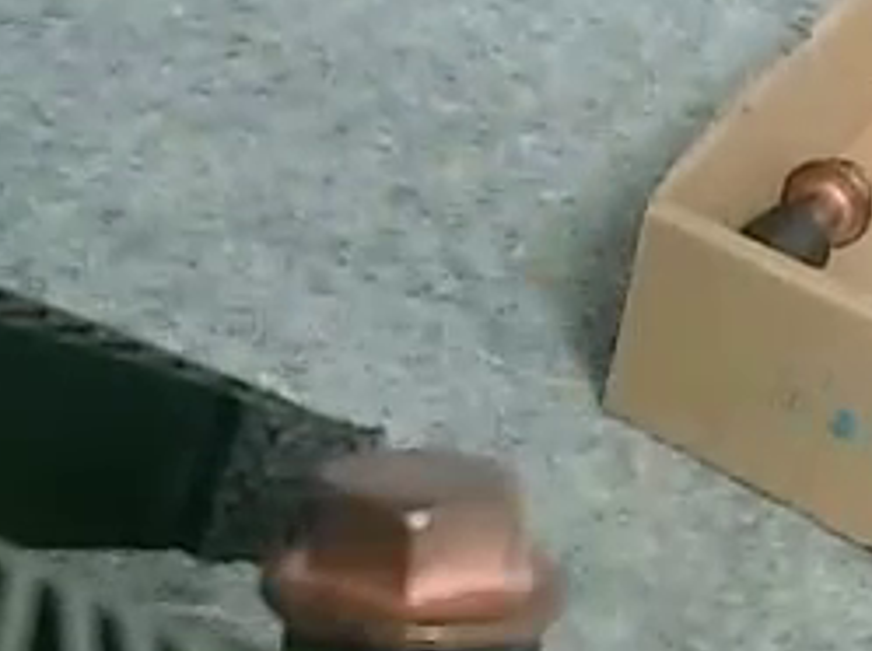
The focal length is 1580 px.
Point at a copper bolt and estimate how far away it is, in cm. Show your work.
Location: (824, 204)
Endpoints: (785, 183), (854, 243)
Apparent size = sqrt((854 - 785)**2 + (243 - 183)**2) = 91 px
True size ~ 2.0 cm
Depth = focal length * true size / apparent size = 1580 * 2.0 / 91 = 34.7 cm
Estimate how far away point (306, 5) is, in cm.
39.3
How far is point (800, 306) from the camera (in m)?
0.261
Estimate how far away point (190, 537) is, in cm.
13.0
